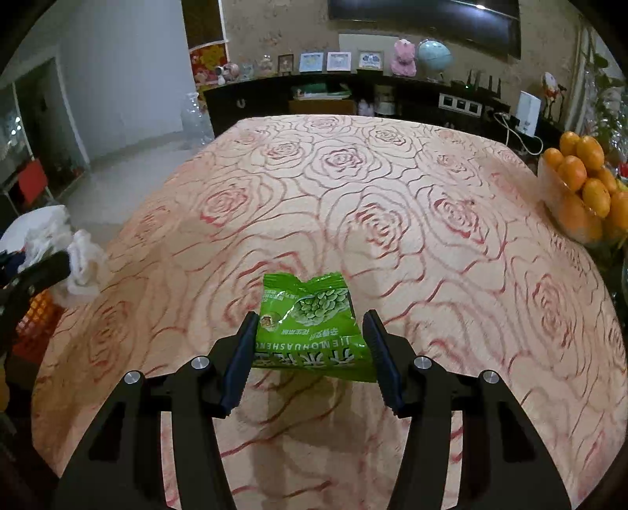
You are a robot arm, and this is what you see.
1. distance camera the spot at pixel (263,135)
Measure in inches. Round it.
Approx. 16 inches.
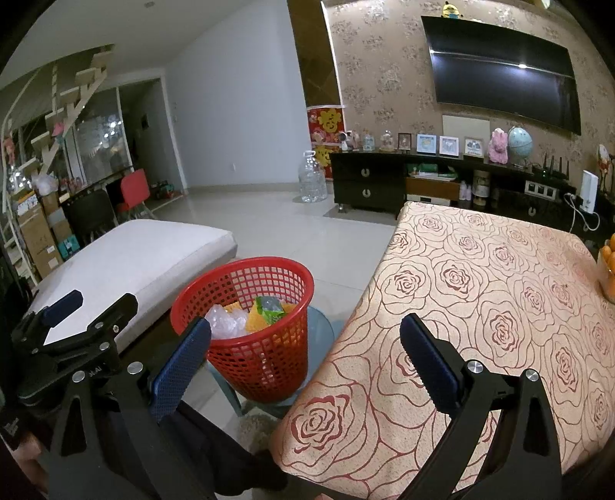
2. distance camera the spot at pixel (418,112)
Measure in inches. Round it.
Approx. 54 inches.
